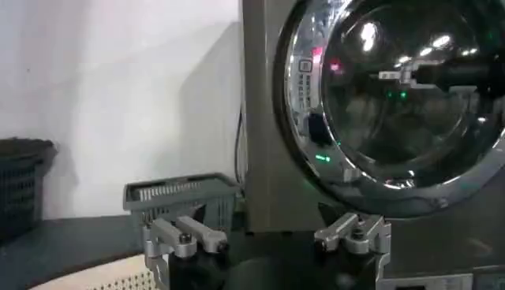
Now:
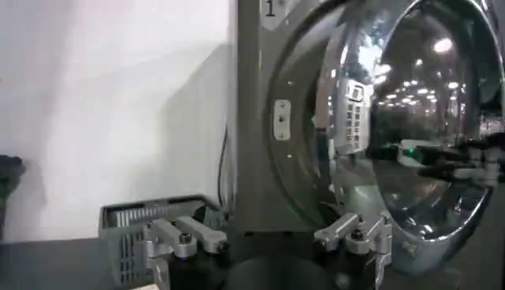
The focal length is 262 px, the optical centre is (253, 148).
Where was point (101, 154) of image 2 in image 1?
[123, 135]
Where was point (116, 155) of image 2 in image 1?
[136, 136]
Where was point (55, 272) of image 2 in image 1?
[89, 243]
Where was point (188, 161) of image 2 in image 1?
[205, 141]
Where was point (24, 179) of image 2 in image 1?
[56, 161]
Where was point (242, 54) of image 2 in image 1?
[248, 24]
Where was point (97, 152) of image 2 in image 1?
[119, 134]
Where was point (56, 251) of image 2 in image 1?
[88, 226]
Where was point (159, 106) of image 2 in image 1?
[175, 88]
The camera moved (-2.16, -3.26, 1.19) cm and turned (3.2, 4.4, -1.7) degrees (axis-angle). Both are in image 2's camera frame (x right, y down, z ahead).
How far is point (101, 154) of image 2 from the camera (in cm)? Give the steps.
In image 1: (123, 135)
Lens distortion: small
Without the rotation = (123, 135) rotated by (-3.2, -4.4, 1.7) degrees = (97, 145)
Shift in y = 145 - 154 = -9 px, too small to triangulate
Depth ≈ 99.5 cm
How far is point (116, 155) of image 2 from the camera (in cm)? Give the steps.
In image 1: (136, 136)
Lens distortion: small
Without the rotation = (136, 136) rotated by (-3.2, -4.4, 1.7) degrees = (111, 147)
Shift in y = 147 - 155 = -8 px, too small to triangulate
Depth ≈ 101.0 cm
